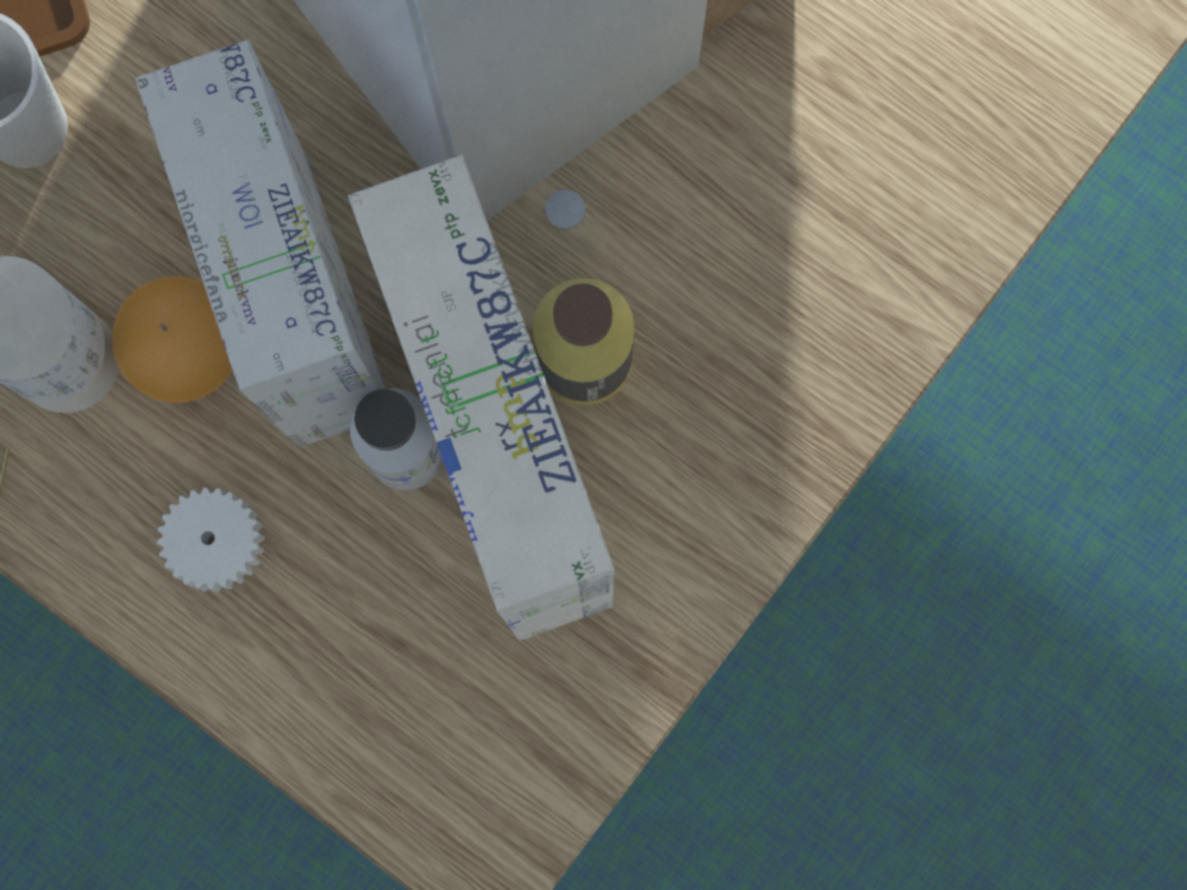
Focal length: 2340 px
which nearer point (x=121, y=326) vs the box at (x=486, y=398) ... the box at (x=486, y=398)
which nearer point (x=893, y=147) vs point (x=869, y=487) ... point (x=893, y=147)
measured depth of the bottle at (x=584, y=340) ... 1.2 metres
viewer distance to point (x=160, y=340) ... 1.3 metres
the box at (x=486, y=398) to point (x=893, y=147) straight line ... 0.4 metres
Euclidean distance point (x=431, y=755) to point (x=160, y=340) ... 0.3 metres
